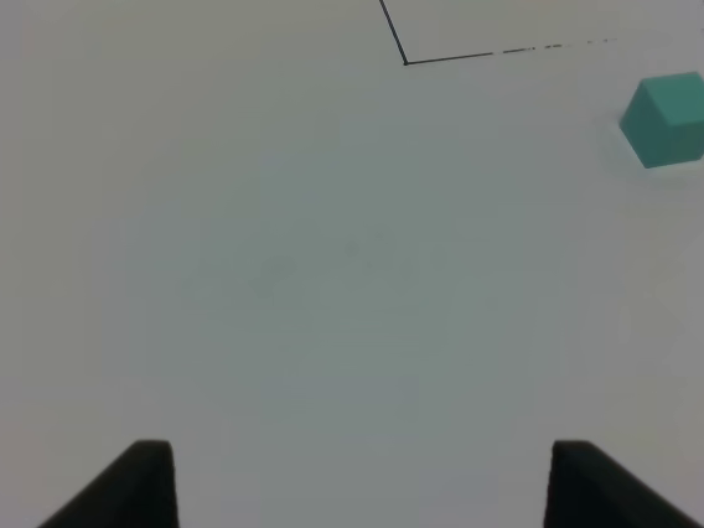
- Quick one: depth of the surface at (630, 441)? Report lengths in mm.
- I'd estimate 375 millimeters.
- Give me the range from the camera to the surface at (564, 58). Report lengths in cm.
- That's 55.4 centimeters.
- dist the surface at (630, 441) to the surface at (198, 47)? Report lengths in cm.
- I'd say 38.0 centimeters.
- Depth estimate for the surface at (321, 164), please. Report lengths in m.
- Around 0.477 meters.
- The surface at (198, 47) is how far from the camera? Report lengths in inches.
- The camera is 21.1 inches from the surface at (198, 47).
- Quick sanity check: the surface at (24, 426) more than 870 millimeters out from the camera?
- nope
